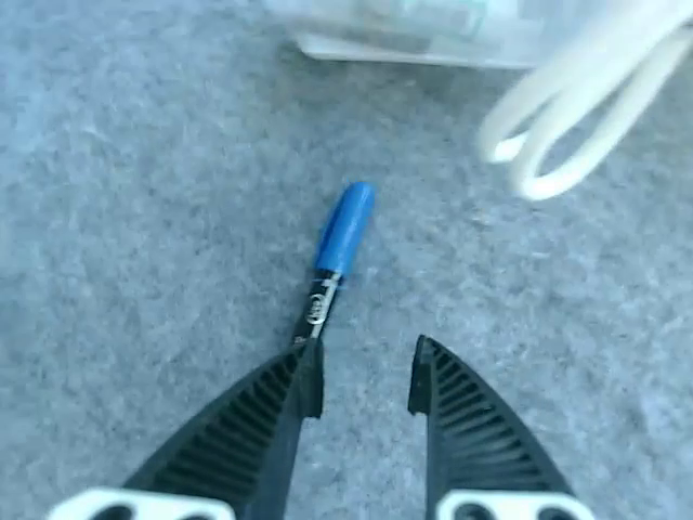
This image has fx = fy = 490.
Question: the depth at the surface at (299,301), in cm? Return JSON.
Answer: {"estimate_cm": 19.2}

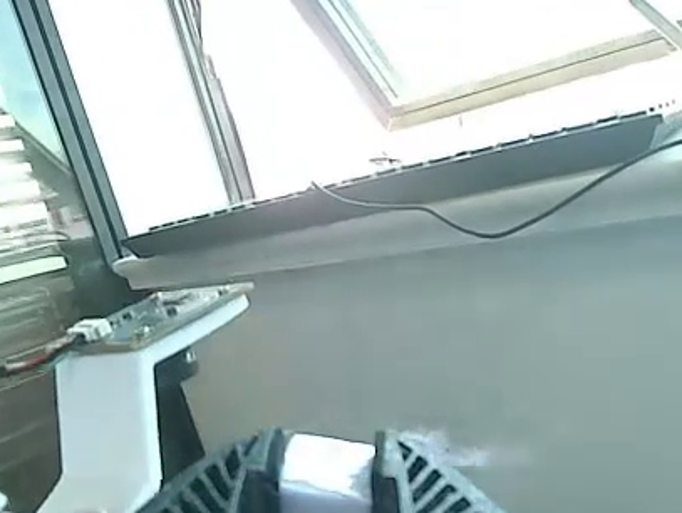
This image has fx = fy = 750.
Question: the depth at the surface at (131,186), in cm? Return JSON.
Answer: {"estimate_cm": 75.9}

